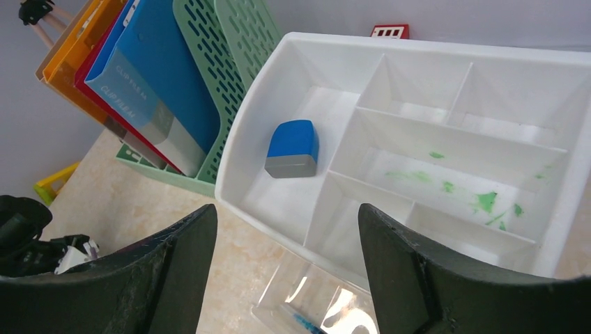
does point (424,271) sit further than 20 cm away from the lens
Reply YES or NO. NO.
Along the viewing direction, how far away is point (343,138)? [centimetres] 21.7 cm.
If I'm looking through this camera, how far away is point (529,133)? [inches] 8.5 in.
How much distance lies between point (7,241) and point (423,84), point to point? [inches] 22.6 in.
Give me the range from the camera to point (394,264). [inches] 3.9 in.
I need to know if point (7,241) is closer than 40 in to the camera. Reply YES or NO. YES.
